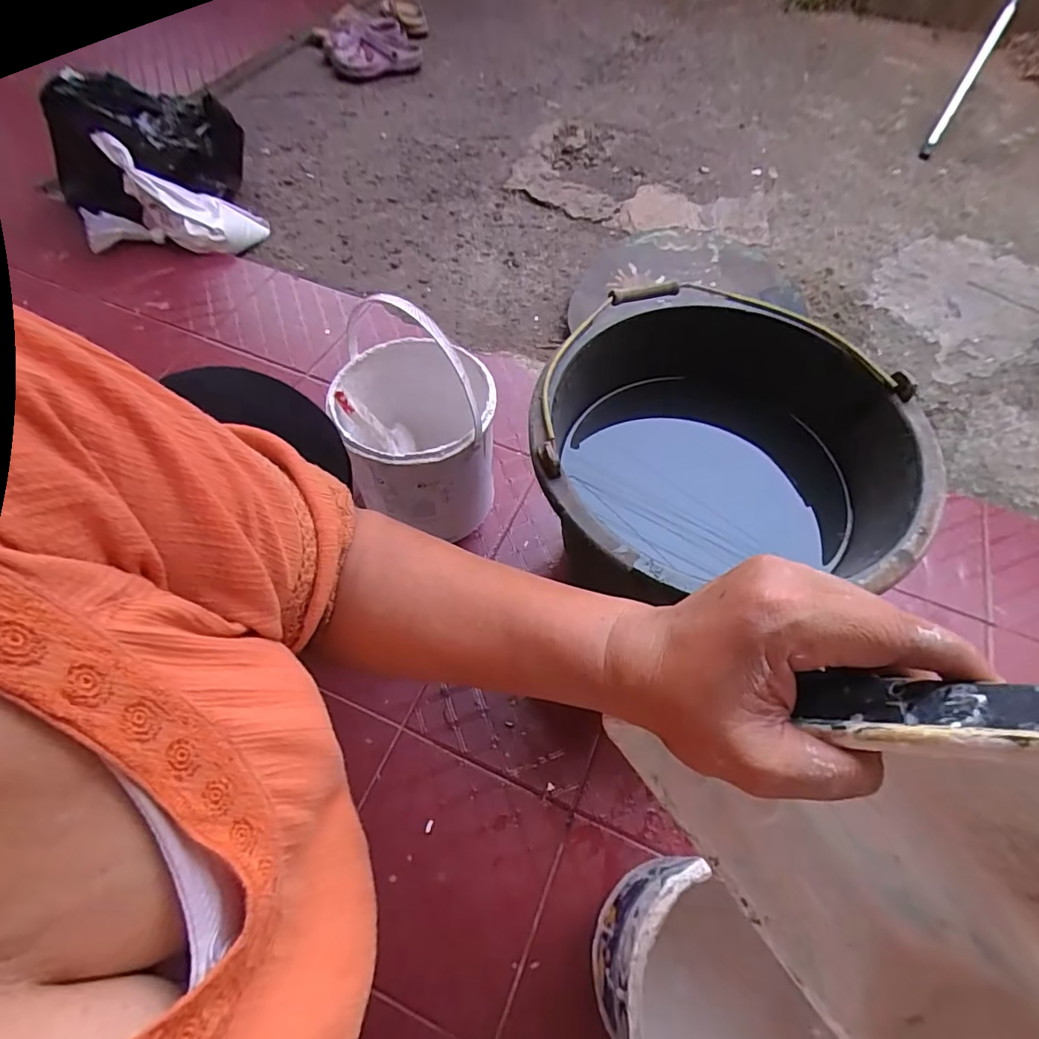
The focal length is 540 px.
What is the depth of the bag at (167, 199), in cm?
93.6
